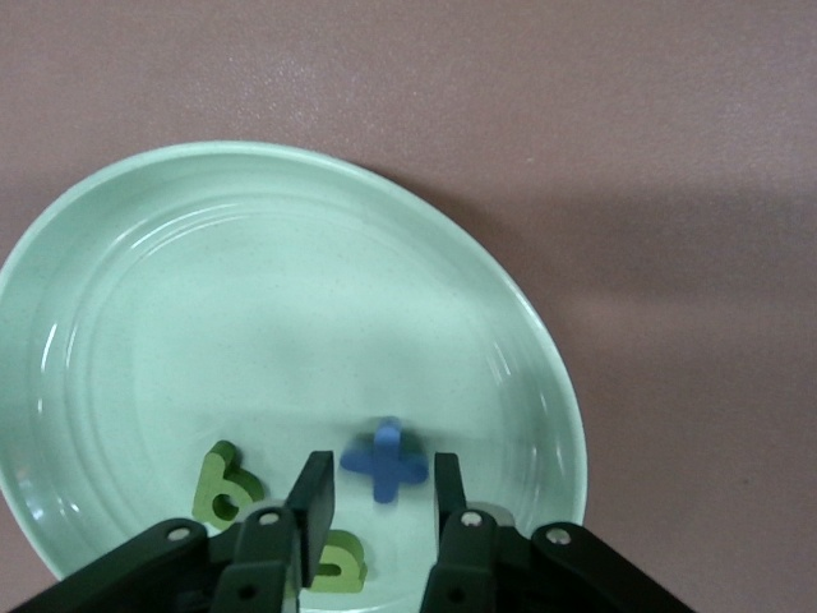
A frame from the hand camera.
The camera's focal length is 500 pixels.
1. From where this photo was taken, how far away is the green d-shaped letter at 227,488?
17.8 centimetres.
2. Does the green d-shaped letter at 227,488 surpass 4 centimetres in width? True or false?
False.
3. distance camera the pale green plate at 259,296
16.4 centimetres.
